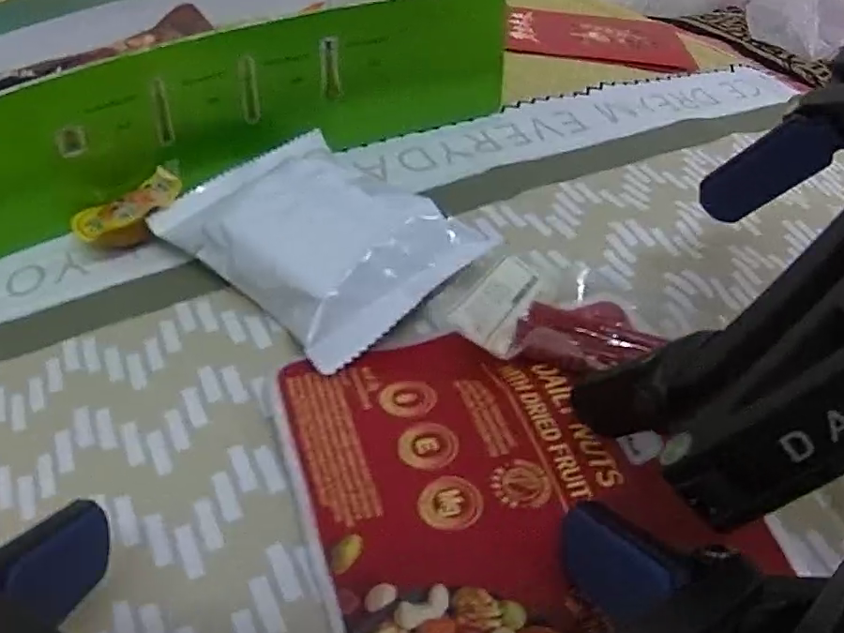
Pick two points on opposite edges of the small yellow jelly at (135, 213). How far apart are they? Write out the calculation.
Physical size ~ 4.2 cm
Endpoints: (84, 242), (182, 187)
Apparent size = sqrt((182 - 84)**2 + (242 - 187)**2) = 112 px
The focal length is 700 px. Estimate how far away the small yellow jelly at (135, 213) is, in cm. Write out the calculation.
Distance from the camera = focal length * physical size / apparent size = 700 * 4.2 / 112 = 26.2 cm
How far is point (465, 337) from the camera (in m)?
0.192
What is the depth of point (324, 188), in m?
0.228
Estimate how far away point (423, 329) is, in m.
0.204
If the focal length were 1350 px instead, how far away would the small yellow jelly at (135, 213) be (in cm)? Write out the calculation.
Distance from the camera = focal length * physical size / apparent size = 1350 * 4.2 / 112 = 50.6 cm
